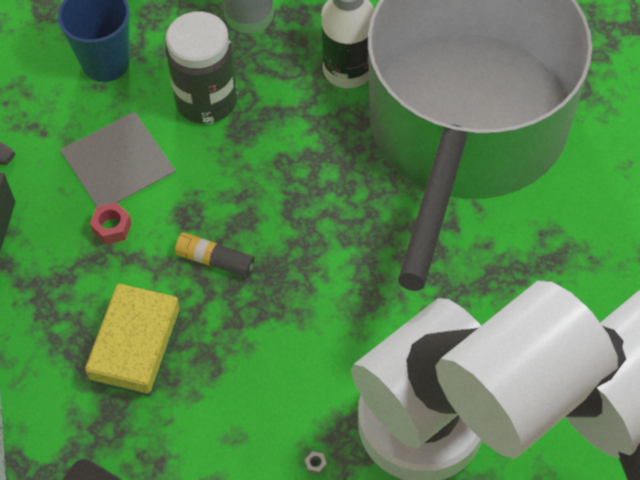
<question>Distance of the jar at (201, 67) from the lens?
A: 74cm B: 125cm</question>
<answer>B: 125cm</answer>
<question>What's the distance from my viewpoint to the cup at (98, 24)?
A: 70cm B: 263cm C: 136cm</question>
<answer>C: 136cm</answer>
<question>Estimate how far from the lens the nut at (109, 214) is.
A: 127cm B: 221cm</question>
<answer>A: 127cm</answer>
